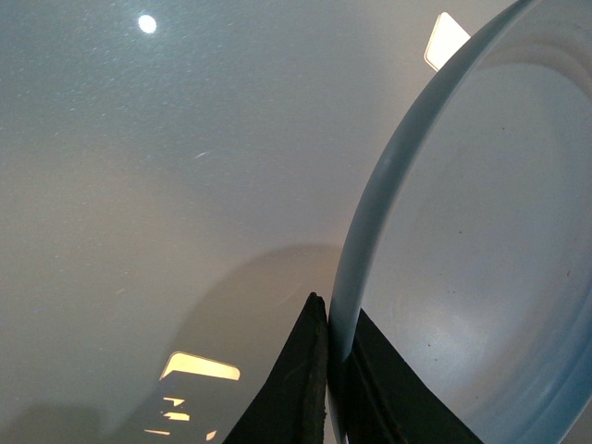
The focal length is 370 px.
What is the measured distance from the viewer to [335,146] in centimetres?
29.1

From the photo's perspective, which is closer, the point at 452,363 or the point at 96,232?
the point at 452,363

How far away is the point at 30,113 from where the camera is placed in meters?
0.200

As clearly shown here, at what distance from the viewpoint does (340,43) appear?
294mm

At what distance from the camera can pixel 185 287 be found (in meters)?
0.235

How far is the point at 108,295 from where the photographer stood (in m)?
0.216

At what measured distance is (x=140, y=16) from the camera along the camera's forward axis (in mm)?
224

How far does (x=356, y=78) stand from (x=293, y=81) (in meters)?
0.060

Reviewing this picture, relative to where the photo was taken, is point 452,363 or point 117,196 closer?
point 452,363

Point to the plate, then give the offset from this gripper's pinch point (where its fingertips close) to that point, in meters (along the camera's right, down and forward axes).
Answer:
(481,232), offset (0.062, -0.019, 0.038)

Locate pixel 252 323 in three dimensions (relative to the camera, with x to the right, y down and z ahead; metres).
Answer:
(-0.030, 0.067, 0.257)

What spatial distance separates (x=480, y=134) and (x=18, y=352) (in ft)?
0.806

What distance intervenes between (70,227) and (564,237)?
10.15 inches

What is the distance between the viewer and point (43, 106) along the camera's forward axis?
0.202 meters

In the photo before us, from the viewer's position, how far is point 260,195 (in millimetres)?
258

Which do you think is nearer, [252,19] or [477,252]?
[477,252]

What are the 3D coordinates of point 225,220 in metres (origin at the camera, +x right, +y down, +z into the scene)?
(-0.047, -0.004, 0.246)
